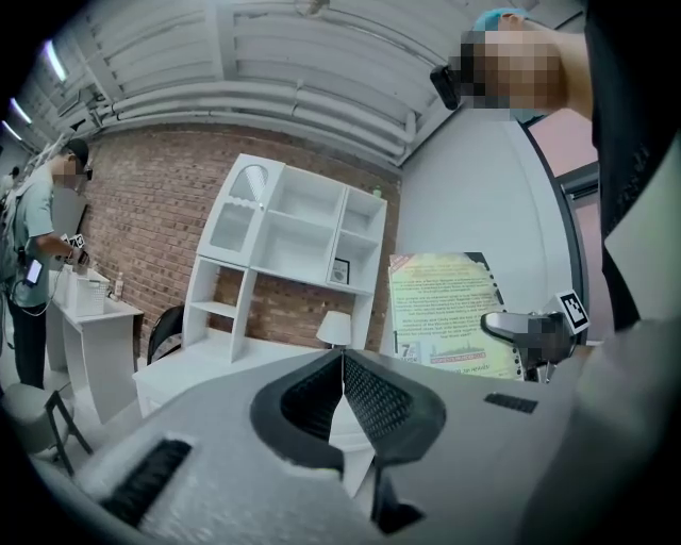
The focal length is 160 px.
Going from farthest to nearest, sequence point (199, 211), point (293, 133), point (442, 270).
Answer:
point (293, 133) → point (199, 211) → point (442, 270)

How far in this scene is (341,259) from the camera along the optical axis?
111.8 cm

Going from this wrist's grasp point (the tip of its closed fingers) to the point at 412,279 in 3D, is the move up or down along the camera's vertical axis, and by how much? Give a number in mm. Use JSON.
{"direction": "up", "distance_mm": 43}

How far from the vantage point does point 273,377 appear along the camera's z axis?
0.225 feet

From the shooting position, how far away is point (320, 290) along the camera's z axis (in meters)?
1.136

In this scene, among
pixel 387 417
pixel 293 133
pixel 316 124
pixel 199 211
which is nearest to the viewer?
pixel 387 417

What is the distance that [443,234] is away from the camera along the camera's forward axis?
89.9 cm

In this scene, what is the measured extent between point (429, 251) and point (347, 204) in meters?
0.661

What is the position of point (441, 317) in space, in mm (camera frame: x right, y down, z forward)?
(130, 59, 184)

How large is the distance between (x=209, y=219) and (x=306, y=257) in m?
0.619

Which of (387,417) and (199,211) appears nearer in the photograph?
(387,417)

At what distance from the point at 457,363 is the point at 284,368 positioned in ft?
0.635

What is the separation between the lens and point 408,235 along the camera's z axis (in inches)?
48.42

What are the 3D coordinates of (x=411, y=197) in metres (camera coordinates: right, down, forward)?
(0.625, -0.660, 1.279)

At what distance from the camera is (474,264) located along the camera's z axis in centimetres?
20.7

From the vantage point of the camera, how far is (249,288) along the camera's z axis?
2.704ft

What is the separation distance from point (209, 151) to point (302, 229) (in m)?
1.170

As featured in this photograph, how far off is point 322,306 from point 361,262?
414 mm

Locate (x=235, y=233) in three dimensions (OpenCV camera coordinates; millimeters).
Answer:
(-532, -196, 723)

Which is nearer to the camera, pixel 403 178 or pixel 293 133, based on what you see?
pixel 293 133

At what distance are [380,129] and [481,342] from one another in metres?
1.543

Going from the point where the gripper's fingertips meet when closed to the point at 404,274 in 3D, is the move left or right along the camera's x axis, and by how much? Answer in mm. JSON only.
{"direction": "right", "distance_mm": 87}

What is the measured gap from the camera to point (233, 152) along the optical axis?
3.322 ft

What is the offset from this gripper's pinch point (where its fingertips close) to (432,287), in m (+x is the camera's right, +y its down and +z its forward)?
(0.121, -0.031, 0.097)

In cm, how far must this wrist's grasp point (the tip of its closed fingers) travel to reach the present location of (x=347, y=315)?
88.7

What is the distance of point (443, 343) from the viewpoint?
169 millimetres

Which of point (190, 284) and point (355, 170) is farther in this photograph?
point (355, 170)
